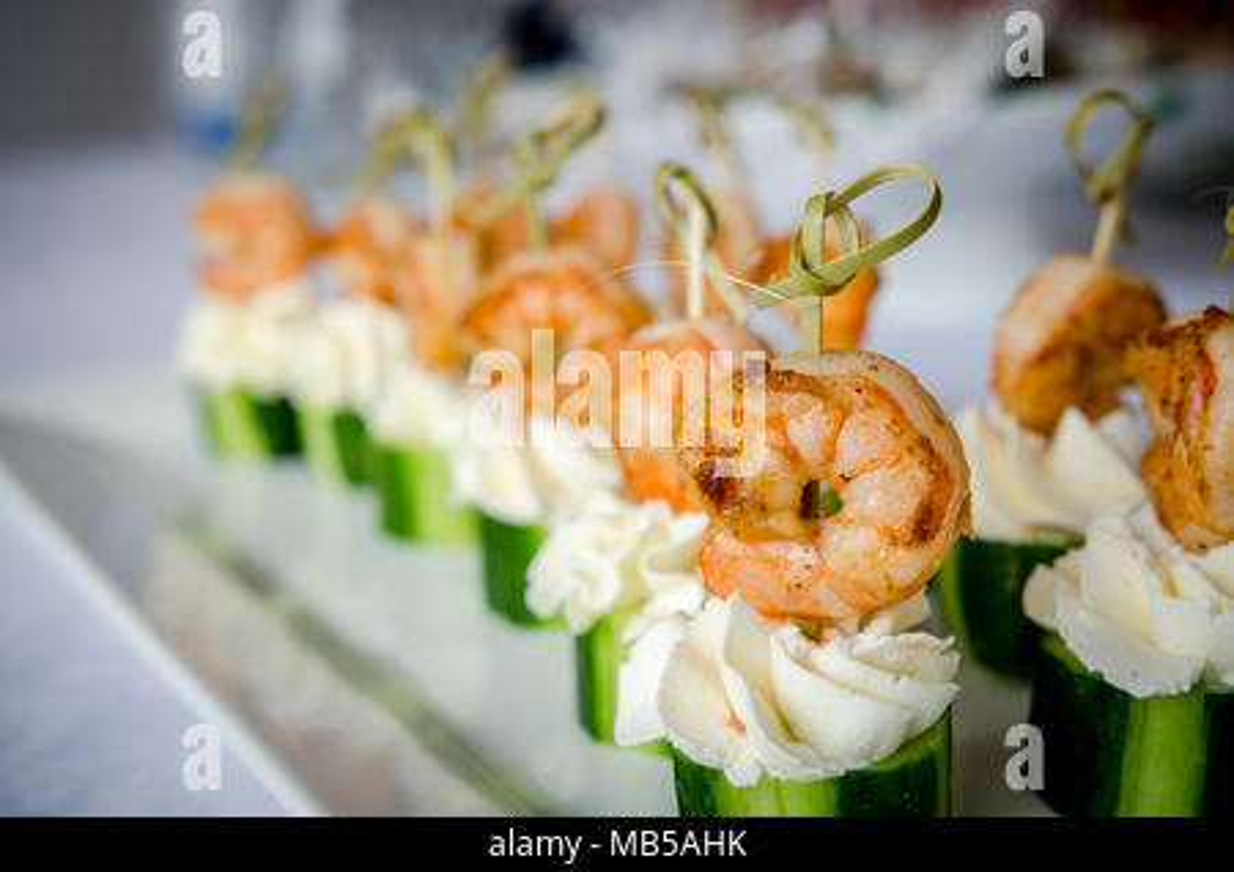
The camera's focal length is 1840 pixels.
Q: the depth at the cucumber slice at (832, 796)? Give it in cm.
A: About 21.8 cm.
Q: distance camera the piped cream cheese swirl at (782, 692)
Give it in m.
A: About 0.220 m.
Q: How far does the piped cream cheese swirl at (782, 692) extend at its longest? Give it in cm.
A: About 4.1 cm.
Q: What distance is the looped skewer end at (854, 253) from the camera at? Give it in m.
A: About 0.206 m.
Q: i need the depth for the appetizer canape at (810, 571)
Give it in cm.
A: About 21.8 cm.
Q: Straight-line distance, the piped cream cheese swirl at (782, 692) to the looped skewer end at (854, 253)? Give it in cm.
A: About 5.4 cm.
